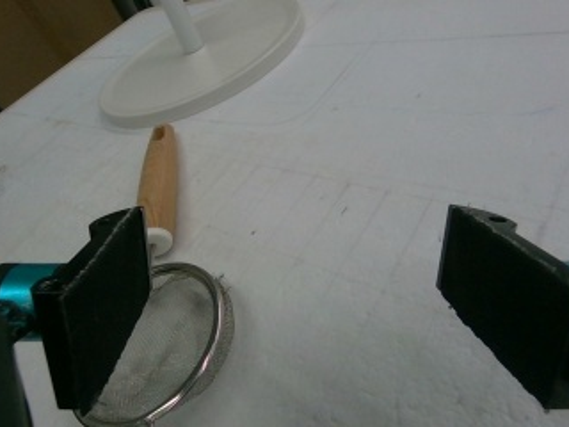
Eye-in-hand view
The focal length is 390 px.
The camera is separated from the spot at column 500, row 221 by 9 centimeters.
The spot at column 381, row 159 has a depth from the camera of 19 centimeters.
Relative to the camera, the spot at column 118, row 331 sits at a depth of 8 centimeters.
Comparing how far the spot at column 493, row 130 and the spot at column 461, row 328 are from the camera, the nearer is the spot at column 461, row 328.
